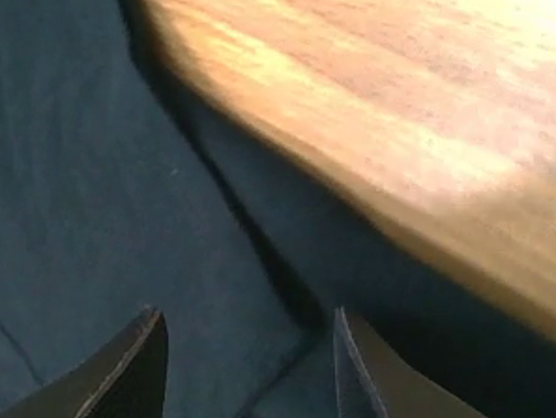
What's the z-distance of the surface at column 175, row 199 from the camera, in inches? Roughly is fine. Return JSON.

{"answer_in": 8}

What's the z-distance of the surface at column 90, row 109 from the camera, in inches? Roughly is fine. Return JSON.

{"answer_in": 8}

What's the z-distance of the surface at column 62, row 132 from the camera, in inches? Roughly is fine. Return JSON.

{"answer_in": 9}

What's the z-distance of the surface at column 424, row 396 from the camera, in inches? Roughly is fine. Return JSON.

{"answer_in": 4}

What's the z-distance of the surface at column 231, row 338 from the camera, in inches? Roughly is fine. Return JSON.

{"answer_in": 7}

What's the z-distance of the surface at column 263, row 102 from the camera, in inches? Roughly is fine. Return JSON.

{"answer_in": 7}

